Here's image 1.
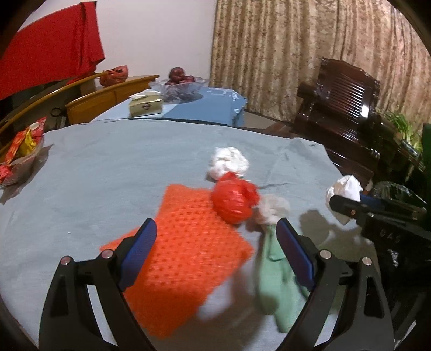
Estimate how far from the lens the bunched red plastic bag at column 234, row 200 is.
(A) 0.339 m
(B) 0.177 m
B
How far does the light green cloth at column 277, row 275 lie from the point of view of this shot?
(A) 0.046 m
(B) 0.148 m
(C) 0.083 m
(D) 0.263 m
B
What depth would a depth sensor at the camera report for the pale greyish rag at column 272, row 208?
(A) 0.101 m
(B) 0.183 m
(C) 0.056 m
B
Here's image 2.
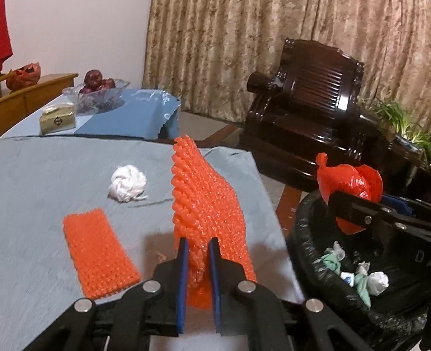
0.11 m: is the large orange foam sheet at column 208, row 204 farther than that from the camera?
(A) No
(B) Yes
B
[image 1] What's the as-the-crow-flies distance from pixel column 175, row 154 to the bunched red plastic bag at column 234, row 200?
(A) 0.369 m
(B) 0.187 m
B
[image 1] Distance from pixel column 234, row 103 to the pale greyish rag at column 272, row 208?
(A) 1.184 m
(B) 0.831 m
B
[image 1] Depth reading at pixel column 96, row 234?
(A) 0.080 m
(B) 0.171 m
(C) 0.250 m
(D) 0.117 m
B
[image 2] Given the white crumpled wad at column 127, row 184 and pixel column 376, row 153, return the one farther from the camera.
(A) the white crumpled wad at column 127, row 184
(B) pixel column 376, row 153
B
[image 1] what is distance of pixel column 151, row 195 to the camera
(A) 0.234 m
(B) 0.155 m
A
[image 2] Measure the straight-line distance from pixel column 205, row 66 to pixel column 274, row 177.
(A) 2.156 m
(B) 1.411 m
B
